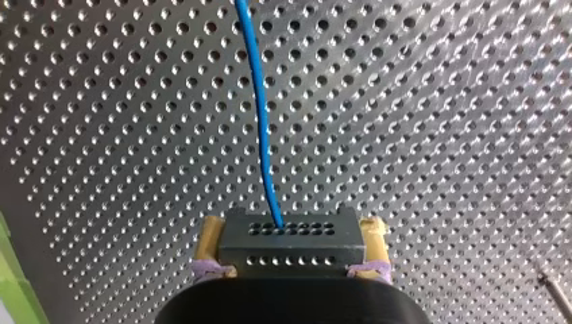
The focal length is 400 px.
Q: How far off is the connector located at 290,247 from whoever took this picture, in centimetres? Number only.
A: 11.0
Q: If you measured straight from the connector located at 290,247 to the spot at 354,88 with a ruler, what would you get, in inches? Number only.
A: 8.8
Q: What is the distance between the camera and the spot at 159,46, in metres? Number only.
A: 0.299
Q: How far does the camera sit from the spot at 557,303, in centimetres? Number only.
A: 40.2
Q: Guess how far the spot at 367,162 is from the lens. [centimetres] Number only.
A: 34.8
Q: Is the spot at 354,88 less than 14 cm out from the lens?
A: no
